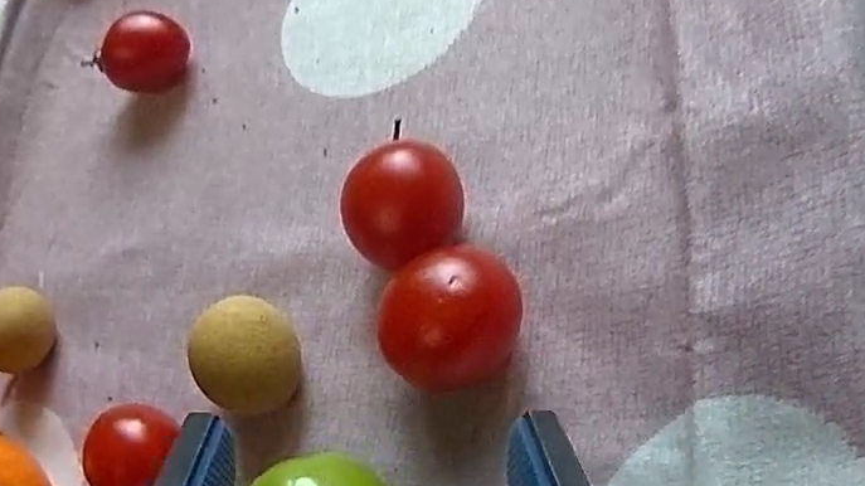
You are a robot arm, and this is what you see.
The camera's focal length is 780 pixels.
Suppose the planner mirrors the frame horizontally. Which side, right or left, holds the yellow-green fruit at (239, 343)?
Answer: right
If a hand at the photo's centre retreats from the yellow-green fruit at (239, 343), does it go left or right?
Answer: right
